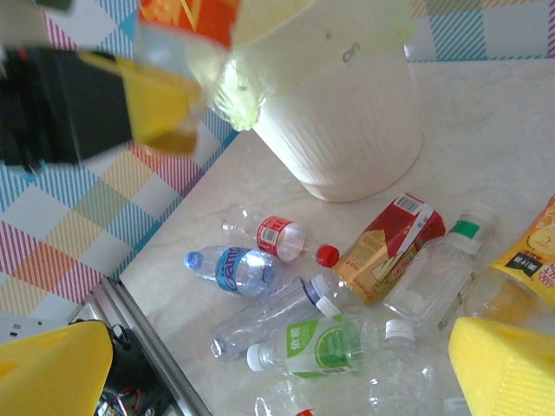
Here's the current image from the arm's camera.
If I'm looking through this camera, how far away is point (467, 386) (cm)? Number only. 8.7
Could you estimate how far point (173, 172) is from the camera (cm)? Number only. 84.7
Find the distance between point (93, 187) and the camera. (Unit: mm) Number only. 738
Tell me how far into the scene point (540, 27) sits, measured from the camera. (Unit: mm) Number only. 503
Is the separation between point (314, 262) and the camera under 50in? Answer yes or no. Yes
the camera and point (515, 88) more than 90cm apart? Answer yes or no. No
